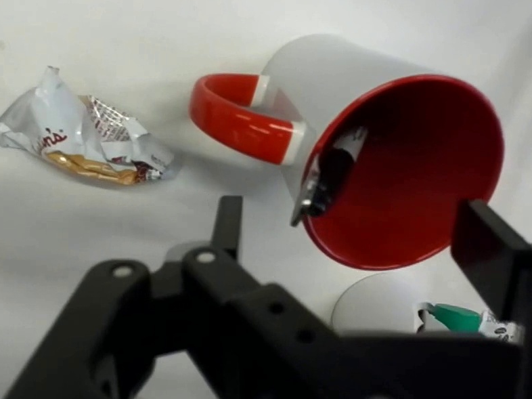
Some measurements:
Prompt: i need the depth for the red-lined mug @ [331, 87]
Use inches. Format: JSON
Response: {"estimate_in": 8.0}

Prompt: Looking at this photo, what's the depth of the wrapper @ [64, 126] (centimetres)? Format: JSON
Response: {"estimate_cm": 23.0}

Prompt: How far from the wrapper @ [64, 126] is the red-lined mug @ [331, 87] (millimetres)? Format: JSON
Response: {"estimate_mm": 124}

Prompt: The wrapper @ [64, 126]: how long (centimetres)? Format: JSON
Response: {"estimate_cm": 7.1}

